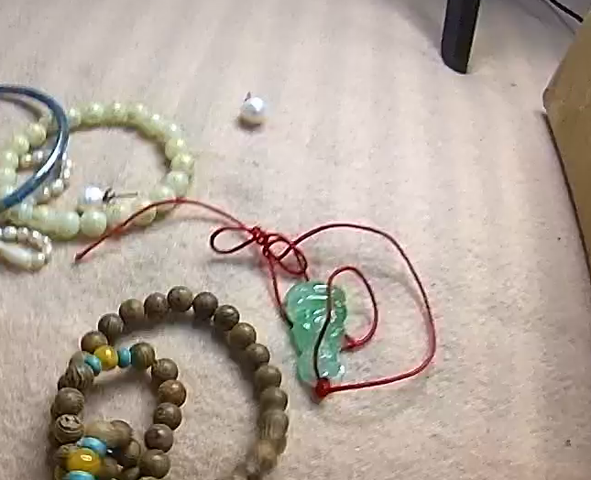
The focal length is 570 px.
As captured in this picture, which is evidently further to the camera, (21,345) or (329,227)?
(329,227)

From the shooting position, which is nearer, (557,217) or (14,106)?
(14,106)

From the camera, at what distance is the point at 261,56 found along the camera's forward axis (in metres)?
0.218

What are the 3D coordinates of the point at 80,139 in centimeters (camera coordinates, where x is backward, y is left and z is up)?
(-17.5, 6.8, 3.5)

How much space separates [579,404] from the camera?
0.156m

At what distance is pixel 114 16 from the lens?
0.729 ft

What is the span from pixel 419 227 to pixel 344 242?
2.8 centimetres

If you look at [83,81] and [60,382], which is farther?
[83,81]

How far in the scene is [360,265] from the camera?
166mm

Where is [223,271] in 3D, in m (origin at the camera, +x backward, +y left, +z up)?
(-0.155, 0.020, -0.009)

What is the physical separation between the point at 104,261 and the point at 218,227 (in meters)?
0.034

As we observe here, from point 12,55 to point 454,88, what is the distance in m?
0.181

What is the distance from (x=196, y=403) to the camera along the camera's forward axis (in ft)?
0.430

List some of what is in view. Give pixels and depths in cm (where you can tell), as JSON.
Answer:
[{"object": "red cord", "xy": [322, 387]}, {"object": "green pendant", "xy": [310, 326], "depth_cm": 15.0}, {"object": "pale green bead bracelet", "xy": [121, 158]}, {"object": "single white pearl", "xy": [248, 109], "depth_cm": 19.5}]

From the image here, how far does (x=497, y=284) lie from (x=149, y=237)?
109mm

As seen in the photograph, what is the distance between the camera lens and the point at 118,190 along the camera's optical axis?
0.541 feet

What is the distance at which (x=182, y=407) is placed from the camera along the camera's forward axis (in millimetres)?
130

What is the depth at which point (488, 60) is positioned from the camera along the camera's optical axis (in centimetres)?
25.8
